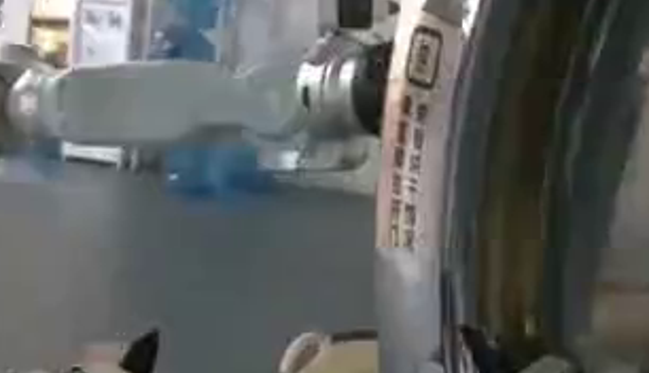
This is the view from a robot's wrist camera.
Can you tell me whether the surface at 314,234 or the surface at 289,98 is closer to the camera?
surface at 289,98
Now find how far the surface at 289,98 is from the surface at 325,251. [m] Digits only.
1.74
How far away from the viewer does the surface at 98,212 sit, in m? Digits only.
2.31
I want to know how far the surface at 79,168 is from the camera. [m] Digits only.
3.00
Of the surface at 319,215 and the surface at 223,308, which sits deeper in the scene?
surface at 319,215
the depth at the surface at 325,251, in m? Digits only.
2.27
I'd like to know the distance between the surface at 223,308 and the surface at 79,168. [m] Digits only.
1.65
